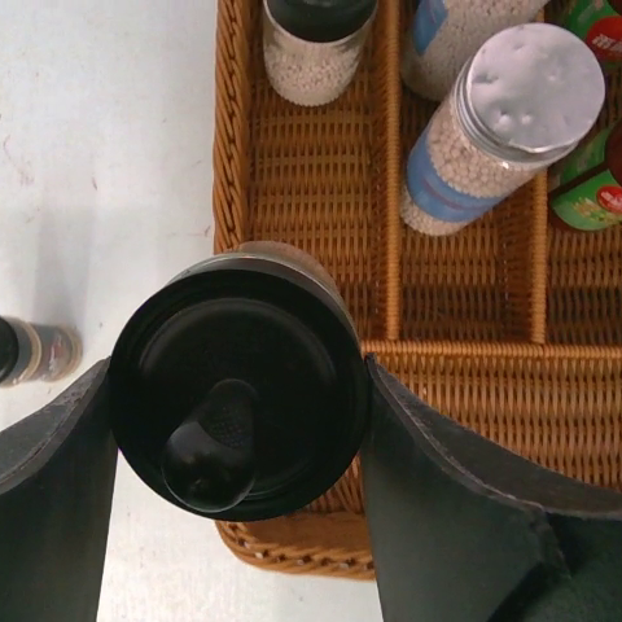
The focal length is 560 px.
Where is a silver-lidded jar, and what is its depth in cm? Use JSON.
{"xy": [518, 110], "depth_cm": 22.8}
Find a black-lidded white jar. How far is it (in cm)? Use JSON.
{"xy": [312, 29], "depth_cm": 29.2}
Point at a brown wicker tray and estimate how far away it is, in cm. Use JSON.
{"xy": [568, 314], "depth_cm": 37.0}
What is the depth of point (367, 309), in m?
0.374
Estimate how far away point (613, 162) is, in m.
0.290
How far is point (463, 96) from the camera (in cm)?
23.4
